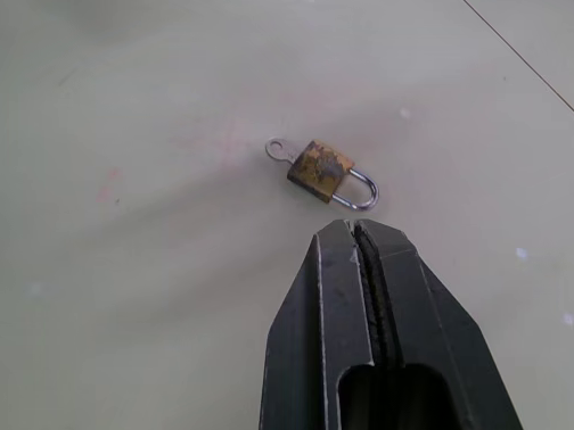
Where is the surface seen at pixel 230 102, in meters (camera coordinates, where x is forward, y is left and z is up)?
(0.224, 0.027, 0.055)

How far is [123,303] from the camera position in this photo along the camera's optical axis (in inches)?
6.63

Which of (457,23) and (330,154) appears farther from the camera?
(457,23)

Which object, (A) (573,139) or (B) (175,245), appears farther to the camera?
(A) (573,139)

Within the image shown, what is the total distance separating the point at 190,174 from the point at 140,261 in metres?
0.04

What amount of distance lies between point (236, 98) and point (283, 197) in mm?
60

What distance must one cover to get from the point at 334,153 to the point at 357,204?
2.6 centimetres

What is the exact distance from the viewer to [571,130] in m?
0.25

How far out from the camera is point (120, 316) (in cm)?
16.5

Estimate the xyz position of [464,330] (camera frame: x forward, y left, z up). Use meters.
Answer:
(0.063, -0.025, -0.017)

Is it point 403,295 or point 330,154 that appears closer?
point 403,295

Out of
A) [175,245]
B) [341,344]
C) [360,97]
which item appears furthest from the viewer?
[360,97]

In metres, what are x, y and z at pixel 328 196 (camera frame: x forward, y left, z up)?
(0.199, -0.019, 0.008)

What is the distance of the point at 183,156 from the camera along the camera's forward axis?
0.21 m

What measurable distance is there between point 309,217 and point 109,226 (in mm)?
82

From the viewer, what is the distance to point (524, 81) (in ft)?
0.85

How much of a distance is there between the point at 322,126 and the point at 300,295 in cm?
16.5

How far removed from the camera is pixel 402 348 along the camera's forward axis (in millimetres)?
60

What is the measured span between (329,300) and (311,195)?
0.14 m

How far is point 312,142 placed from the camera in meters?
0.21

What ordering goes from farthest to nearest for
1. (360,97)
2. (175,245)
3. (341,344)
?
(360,97) → (175,245) → (341,344)

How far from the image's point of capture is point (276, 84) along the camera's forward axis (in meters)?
0.23

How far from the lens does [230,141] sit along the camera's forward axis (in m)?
0.21
